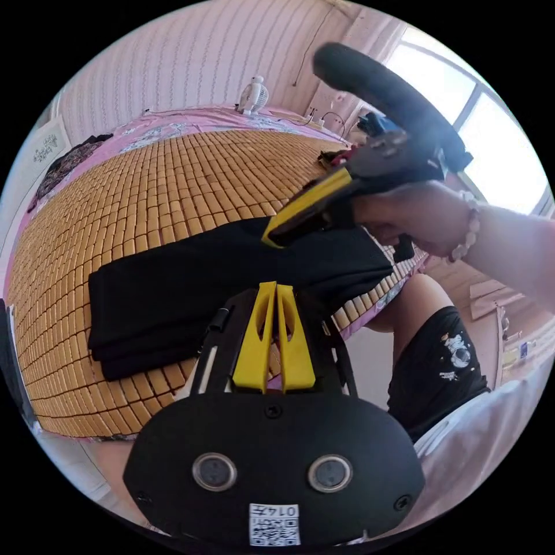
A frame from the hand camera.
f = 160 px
The nearer to the camera, of the black long pants @ column 232, row 289 and the spot at column 305, row 351, is the spot at column 305, row 351.
Behind the spot at column 171, row 251, at a greater camera distance, sits the spot at column 332, row 157, by 242 millimeters.
The depth of the spot at column 298, row 155 is 489 millimeters.
Taking depth into account, the black long pants @ column 232, row 289 and the spot at column 247, row 210 are 171 millimeters apart.
Comparing the spot at column 379, row 282 with the spot at column 267, row 272, the nearer to the camera is the spot at column 267, row 272.
The depth of the spot at column 247, row 210 is 293 millimeters.
